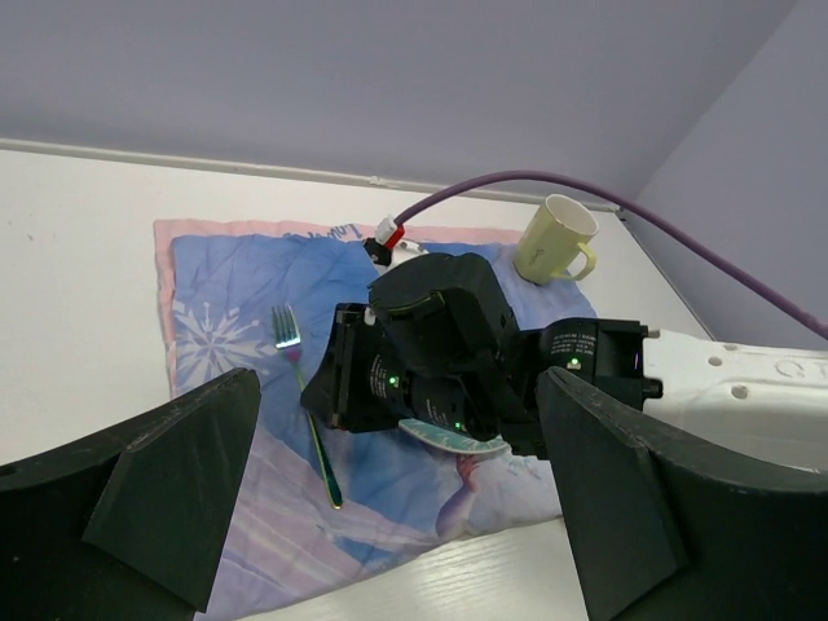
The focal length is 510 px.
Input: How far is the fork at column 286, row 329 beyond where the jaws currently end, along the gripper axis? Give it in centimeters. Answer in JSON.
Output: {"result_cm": 23.7}
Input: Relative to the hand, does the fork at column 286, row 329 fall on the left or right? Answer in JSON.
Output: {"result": "left"}
